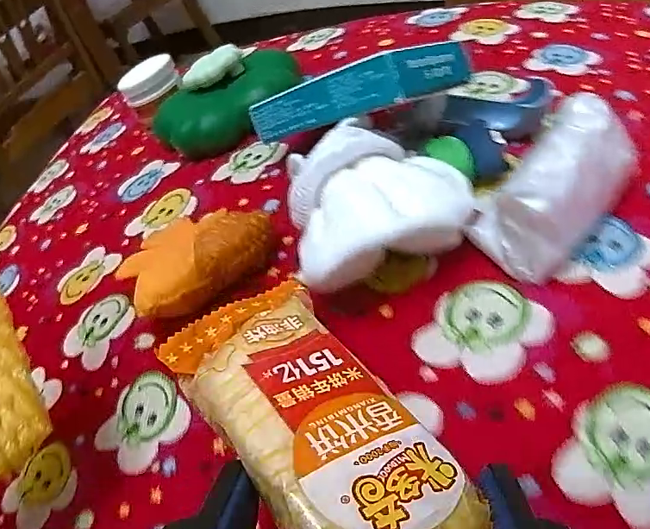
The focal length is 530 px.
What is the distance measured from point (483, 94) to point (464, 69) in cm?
5.5

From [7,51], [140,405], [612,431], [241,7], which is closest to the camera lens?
[612,431]

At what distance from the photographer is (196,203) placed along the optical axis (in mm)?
260

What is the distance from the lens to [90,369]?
0.665 feet

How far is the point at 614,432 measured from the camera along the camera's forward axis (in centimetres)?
11.7

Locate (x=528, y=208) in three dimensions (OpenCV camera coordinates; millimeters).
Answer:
(58, -17, 145)

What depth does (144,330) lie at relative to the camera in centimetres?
20.4

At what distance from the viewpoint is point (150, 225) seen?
0.262 m

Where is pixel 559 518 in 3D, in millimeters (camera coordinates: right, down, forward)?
(56, 60, 108)

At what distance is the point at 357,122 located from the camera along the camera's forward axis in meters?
0.194

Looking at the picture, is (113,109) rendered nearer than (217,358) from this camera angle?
No

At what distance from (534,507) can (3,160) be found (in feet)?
4.378

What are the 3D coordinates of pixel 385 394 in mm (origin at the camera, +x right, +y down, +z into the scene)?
(13, 28, 114)

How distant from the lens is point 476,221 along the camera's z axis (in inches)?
6.56

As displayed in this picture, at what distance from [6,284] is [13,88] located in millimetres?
1077

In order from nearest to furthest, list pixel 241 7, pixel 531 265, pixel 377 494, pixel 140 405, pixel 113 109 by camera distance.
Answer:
1. pixel 377 494
2. pixel 531 265
3. pixel 140 405
4. pixel 113 109
5. pixel 241 7

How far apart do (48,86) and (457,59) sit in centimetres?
134.9

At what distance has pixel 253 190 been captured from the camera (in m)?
0.249

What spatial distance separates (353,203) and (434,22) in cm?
22.5

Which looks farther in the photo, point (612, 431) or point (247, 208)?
point (247, 208)

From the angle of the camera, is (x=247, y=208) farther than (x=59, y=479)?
Yes

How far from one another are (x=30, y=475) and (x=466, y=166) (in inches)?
8.15

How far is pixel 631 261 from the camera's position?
152 millimetres
